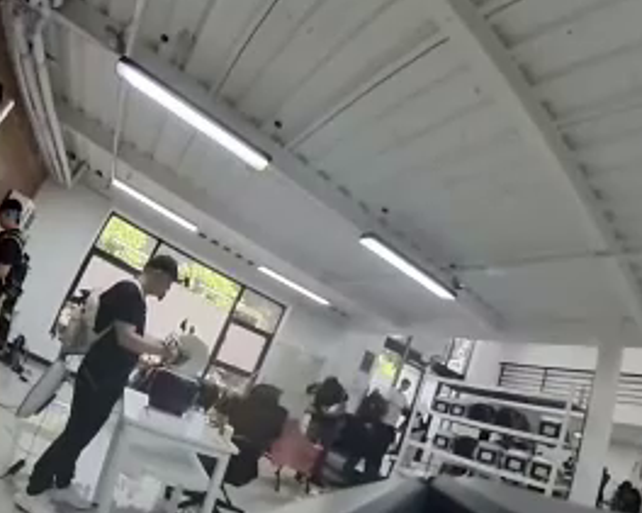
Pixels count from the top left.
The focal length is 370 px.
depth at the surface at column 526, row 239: 270.8 cm.
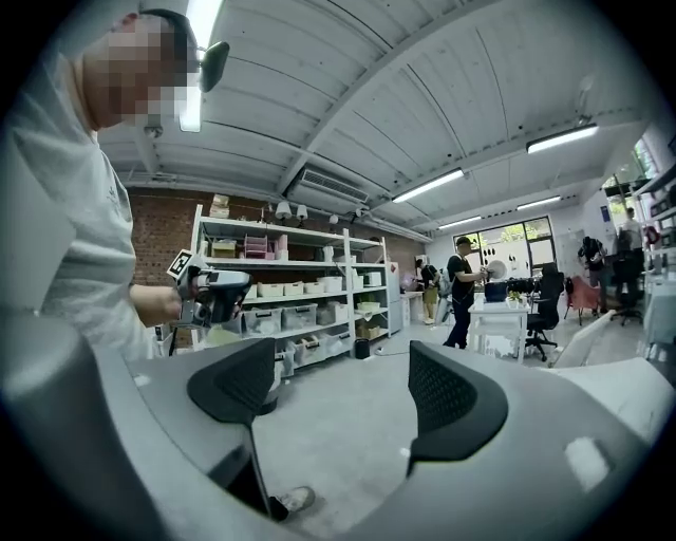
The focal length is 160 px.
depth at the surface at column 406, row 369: 170.3 cm.
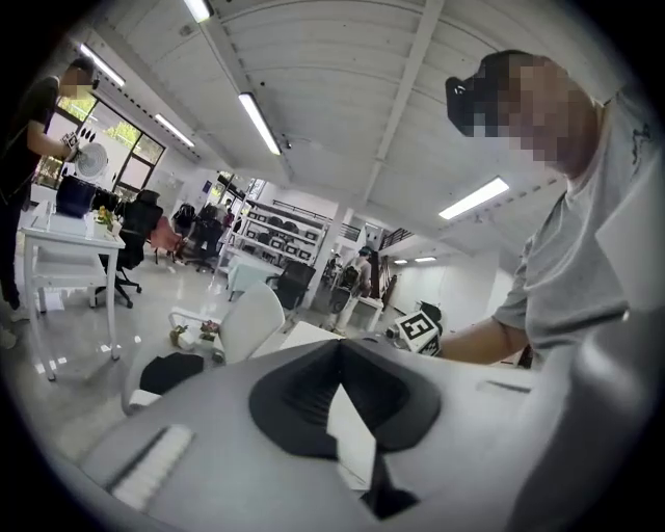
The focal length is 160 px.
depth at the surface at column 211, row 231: 276.0 cm.
